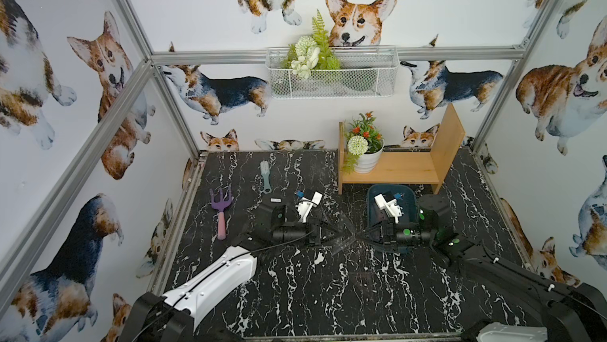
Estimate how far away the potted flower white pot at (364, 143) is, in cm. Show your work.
True size ≈ 21.3 cm
Opposite edges: (363, 174), (365, 112)
Apparent size = √((365 - 363)² + (174 - 112)²) = 62 px
Focal length ≈ 300 px
Distance = focal length · true size / apparent size = 300 · 21.3 / 62 = 103.1 cm
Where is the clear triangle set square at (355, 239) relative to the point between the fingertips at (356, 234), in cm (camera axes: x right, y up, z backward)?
2.3, -6.0, -23.1
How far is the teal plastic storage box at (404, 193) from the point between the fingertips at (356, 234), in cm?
34.4
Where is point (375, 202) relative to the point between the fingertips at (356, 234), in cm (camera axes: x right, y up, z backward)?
5.4, 8.0, -2.2
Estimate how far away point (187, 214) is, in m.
1.060
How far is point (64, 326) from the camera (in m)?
0.623
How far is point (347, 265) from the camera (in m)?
0.920
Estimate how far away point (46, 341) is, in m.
0.581
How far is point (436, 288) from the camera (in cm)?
87.5
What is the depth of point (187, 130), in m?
1.162
